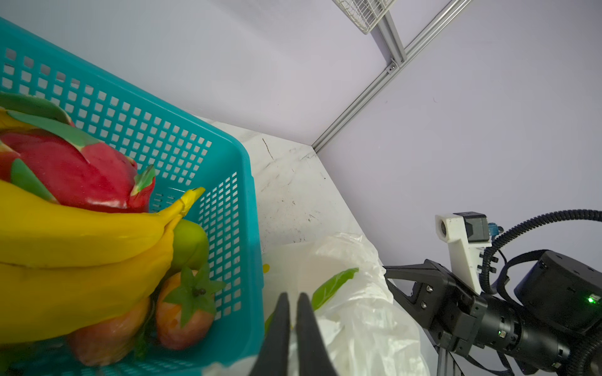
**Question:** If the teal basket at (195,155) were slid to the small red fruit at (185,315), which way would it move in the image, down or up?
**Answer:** down

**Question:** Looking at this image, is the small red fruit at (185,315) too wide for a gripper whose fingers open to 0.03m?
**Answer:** yes

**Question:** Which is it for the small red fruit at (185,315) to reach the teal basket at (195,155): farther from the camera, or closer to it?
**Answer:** farther

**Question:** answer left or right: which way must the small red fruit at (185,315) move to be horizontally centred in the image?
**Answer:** right

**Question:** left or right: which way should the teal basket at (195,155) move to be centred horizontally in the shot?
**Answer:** right

